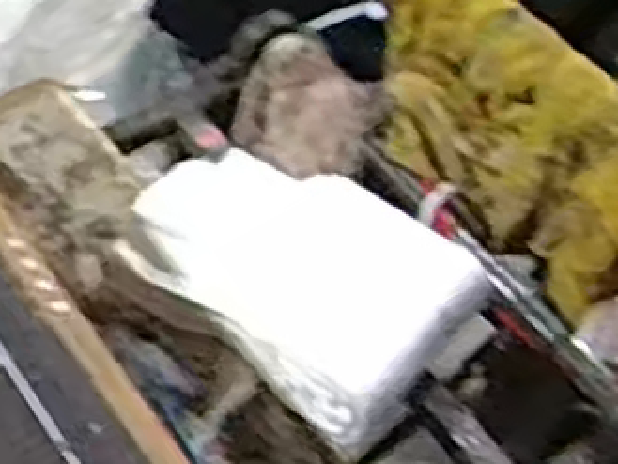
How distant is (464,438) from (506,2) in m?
0.365

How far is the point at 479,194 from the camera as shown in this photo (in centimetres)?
106.6

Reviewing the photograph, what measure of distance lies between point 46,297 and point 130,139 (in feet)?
1.491

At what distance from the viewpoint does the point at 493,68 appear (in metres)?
1.059

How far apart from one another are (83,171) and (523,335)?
389 mm

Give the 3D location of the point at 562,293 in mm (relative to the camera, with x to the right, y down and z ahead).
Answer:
(204, 50, 1002)

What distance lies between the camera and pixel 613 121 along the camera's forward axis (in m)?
0.985

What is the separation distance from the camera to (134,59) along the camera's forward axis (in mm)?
1966

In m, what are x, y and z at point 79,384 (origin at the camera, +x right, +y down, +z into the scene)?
(-0.117, 0.078, 0.612)

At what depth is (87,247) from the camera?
0.982m

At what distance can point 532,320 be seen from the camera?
0.959 meters

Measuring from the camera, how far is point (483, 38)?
1058 millimetres

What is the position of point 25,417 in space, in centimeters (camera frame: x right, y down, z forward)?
(-14.3, 9.4, 60.3)

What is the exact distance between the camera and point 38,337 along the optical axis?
0.628 metres

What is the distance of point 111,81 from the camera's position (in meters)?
2.008
